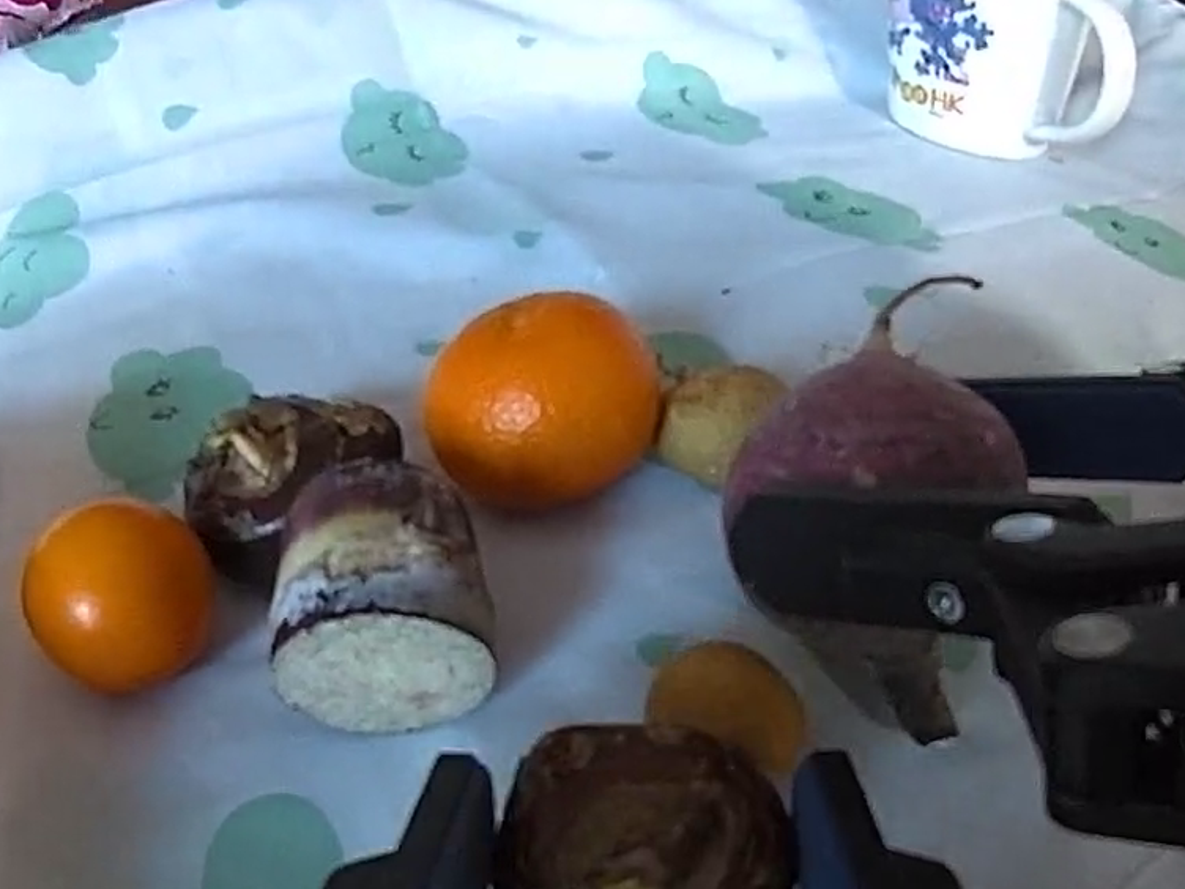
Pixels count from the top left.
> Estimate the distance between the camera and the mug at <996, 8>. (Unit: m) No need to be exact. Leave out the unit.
0.31
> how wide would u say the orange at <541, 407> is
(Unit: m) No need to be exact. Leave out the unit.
0.05
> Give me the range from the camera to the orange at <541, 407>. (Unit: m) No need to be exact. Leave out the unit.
0.18
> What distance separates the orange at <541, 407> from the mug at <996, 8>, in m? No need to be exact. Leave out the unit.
0.27
